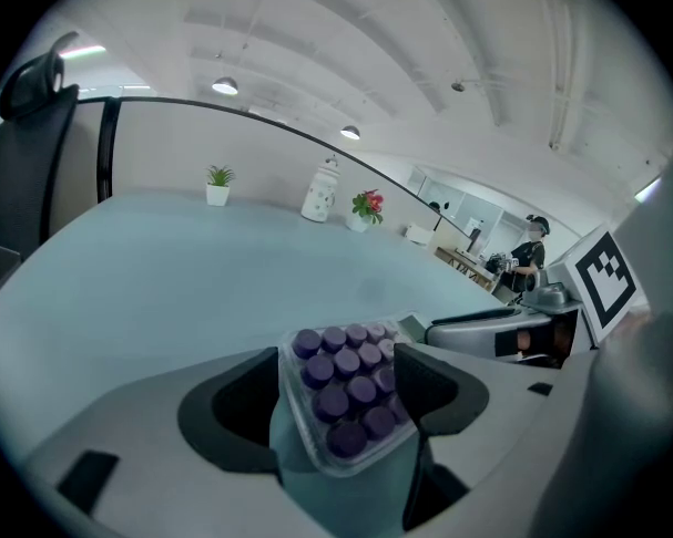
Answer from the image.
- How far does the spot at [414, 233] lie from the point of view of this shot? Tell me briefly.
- The spot at [414, 233] sits 39.2 inches from the camera.
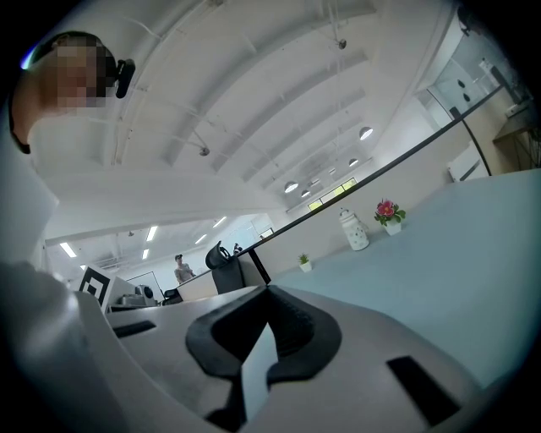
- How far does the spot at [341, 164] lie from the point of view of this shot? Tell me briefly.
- The spot at [341, 164] sits 200.1 inches from the camera.
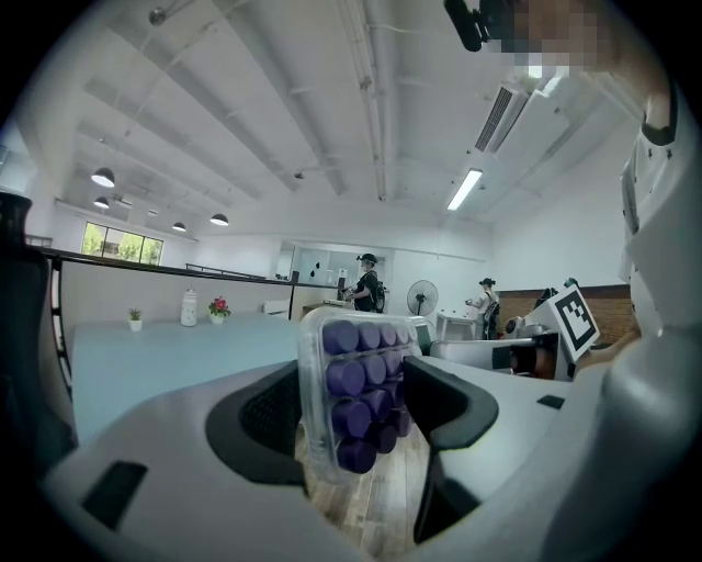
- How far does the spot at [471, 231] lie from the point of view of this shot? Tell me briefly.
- The spot at [471, 231] sits 138.3 inches from the camera.
